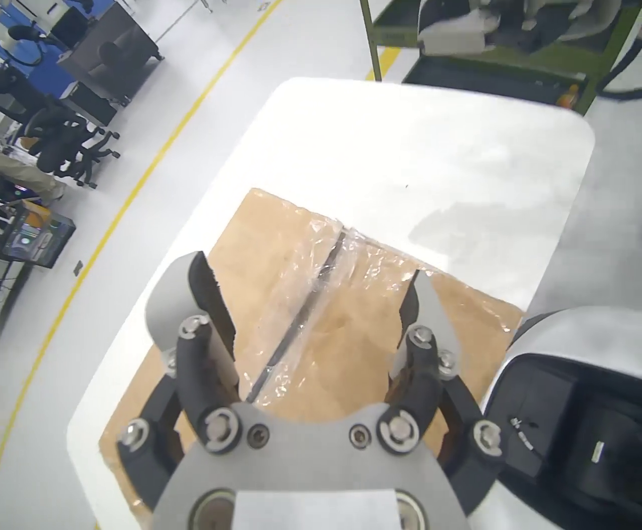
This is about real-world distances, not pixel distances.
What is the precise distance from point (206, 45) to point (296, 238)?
3.231 m

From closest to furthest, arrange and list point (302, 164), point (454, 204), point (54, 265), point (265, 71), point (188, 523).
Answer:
point (188, 523), point (454, 204), point (302, 164), point (265, 71), point (54, 265)

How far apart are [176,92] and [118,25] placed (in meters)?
1.118

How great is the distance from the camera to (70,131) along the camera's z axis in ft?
6.897

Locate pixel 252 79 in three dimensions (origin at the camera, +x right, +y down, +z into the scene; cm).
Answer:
(-46.0, -144.2, 177.0)

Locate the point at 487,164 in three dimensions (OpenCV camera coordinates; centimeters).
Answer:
(24.5, -14.3, 32.2)

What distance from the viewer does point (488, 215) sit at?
30.4 centimetres

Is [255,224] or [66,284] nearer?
[255,224]

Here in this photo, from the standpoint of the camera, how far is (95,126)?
2676 mm

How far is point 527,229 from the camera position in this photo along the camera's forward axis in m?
0.281

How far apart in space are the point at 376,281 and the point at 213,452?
0.131 metres

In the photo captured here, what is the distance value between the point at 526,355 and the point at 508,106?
0.488 meters

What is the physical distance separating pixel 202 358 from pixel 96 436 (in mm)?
636

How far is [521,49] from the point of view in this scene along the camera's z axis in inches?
5.47

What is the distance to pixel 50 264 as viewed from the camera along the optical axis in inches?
81.82

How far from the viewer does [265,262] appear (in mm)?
207

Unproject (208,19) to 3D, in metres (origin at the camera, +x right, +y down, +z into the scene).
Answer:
(-1.190, -2.858, 2.534)

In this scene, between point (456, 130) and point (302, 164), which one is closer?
point (456, 130)

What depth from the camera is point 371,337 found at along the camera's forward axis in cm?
15.8

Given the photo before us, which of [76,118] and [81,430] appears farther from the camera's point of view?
[76,118]

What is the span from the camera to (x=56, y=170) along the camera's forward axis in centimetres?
209.2

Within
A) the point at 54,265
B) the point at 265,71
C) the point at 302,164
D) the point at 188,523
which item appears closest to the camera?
the point at 188,523

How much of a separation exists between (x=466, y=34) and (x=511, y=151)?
0.771ft
